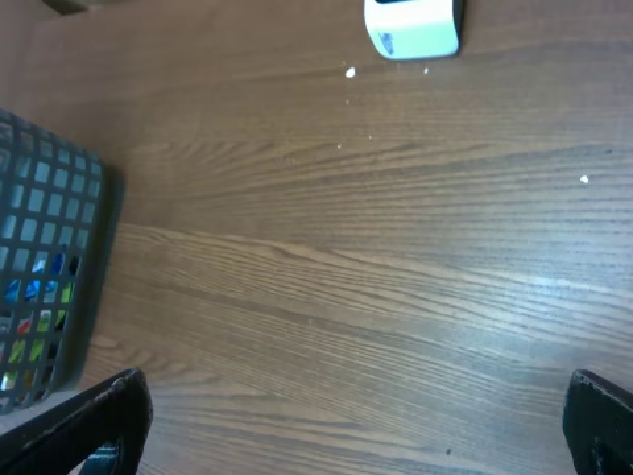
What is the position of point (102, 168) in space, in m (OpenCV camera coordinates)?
(-0.298, -0.097, 0.624)

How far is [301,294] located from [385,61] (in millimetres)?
275

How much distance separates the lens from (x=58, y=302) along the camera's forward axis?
0.585 meters

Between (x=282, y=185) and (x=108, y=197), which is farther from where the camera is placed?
(x=108, y=197)

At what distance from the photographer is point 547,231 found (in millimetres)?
354

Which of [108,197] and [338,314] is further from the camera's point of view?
[108,197]

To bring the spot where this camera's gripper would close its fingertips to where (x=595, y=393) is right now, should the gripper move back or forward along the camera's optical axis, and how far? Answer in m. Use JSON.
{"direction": "back", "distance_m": 0.017}

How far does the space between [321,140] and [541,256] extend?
0.879 feet

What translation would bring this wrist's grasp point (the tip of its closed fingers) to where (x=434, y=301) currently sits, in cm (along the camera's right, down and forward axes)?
(10.3, 2.6, 30.0)

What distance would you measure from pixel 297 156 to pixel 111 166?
1.136 ft

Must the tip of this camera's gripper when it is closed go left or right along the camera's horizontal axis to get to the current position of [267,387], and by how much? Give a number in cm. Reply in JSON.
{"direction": "left", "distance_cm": 6.1}

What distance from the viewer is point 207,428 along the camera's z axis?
1.657ft

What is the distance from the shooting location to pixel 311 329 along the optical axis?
457 mm

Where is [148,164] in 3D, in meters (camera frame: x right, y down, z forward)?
(-0.243, -0.107, 0.646)

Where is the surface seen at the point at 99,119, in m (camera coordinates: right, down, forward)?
(-0.354, -0.194, 0.733)

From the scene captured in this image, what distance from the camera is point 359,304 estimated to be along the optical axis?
17.08 inches

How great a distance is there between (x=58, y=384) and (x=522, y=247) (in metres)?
0.613

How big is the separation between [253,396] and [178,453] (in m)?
0.129

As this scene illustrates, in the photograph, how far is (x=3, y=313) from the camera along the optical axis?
0.531 metres

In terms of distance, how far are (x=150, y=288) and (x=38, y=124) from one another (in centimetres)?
46.2

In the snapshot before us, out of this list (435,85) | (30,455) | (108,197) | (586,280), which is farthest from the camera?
(108,197)

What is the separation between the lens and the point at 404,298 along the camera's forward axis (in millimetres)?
410

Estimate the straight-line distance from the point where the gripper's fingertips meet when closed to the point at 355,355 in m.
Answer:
0.344

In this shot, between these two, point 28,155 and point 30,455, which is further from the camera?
point 28,155

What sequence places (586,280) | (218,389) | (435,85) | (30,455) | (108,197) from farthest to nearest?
(108,197) → (218,389) → (435,85) → (586,280) → (30,455)

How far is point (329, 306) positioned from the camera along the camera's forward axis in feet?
1.480

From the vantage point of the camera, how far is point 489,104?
400mm
